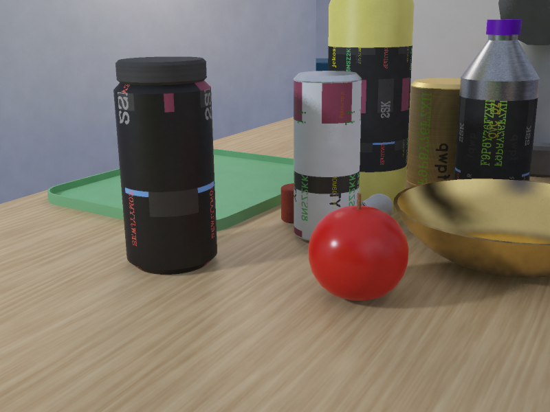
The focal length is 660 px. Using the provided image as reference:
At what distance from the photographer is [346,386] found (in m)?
0.328

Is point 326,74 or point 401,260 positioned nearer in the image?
point 401,260

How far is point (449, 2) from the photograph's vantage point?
136.9cm

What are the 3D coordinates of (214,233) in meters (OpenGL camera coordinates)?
(-0.045, -0.021, -0.484)

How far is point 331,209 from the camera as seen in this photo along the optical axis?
514mm

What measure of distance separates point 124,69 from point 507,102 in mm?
340

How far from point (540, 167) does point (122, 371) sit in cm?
55.1

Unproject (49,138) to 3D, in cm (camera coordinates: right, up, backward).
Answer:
(-30.6, 9.2, -89.1)

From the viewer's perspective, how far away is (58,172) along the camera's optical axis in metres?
0.914

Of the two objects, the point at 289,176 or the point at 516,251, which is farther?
the point at 289,176

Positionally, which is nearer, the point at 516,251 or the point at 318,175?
the point at 516,251

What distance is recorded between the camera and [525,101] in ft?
1.925

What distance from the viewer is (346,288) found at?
403 mm

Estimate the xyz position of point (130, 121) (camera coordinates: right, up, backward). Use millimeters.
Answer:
(-96, 57, -439)

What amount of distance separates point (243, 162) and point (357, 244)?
1.417 ft

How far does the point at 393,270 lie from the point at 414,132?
310 mm

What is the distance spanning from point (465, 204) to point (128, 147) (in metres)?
0.286

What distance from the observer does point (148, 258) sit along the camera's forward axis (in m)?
0.464

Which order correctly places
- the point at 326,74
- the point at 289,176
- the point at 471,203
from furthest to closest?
1. the point at 289,176
2. the point at 471,203
3. the point at 326,74

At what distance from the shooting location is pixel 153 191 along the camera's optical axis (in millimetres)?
448

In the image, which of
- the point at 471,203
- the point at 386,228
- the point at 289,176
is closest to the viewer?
the point at 386,228

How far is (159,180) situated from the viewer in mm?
446

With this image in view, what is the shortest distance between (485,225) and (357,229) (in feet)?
0.630
